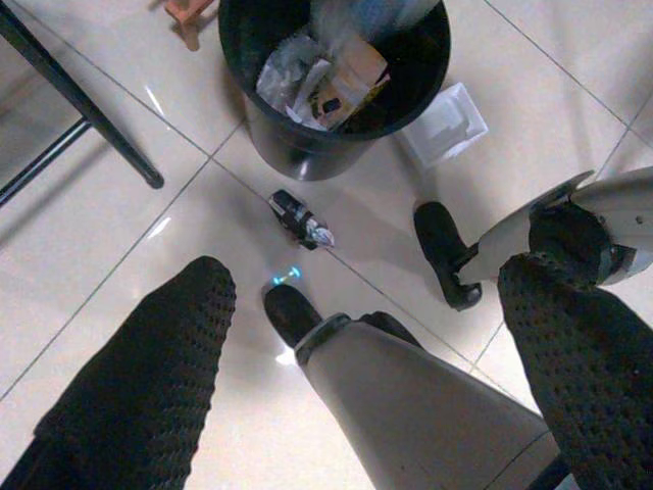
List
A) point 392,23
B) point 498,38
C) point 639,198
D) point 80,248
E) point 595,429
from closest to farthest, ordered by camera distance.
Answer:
point 595,429 < point 639,198 < point 392,23 < point 80,248 < point 498,38

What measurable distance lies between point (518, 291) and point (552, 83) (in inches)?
31.01

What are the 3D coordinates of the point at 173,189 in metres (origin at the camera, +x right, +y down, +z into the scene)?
(-0.228, -0.083, 0.612)

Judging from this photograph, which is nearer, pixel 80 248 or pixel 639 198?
pixel 639 198

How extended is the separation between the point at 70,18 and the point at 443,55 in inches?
20.76

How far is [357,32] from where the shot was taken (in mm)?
533

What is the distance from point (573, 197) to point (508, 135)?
36.1cm

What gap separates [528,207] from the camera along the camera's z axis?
44.2cm

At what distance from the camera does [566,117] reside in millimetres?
730

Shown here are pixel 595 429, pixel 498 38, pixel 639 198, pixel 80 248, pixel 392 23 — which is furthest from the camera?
pixel 498 38

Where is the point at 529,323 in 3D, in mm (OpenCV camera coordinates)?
(42, 16, 87)

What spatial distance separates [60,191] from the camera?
58.2 cm

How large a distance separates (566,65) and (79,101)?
0.769 metres

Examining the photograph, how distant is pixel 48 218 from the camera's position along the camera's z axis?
1.895 ft

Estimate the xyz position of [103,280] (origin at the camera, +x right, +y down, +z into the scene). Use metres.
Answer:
(-0.319, 0.049, 0.588)

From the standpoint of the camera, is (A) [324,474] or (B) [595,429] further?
(A) [324,474]

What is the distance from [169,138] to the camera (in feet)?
2.017

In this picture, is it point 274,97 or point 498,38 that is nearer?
point 274,97

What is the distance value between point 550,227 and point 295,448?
0.470 m

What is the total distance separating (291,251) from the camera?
0.641m

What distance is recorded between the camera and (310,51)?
0.562 metres

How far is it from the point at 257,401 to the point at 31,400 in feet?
0.991

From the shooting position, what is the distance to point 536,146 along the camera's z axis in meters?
0.715
